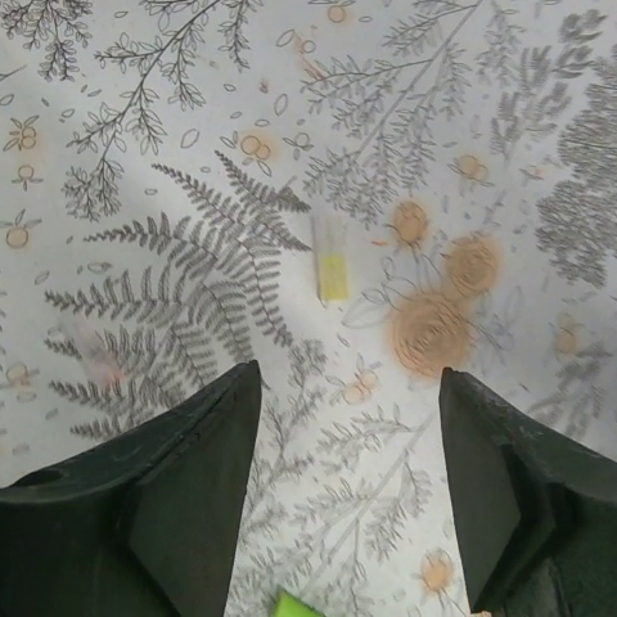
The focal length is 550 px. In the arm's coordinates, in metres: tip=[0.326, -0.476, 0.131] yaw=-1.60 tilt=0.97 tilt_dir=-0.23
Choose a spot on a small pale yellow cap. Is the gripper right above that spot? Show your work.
Small pale yellow cap: at (330, 268)
Where the gripper would land: (285, 370)
Error right in the image ~ 0.021 m
Error up in the image ~ 0.048 m
Image right, in the arm's axes = (cos(yaw), sin(yaw)) = (cos(-1.60), sin(-1.60)) = (-0.029, -1.000)
Image up, in the arm's axes = (-sin(yaw), cos(yaw)) = (1.000, -0.029)
Move = error right * image right + error up * image up = 0.021 * (-0.029, -1.000) + 0.048 * (1.000, -0.029) = (0.047, -0.022) m
Goal = tip + move = (0.326, -0.476) + (0.047, -0.022) = (0.373, -0.498) m
Distance to move = sqrt(0.047**2 + (-0.022)**2) = 0.052 m
Lined up (within 0.02 m)? 0.052 >= 0.02, so no
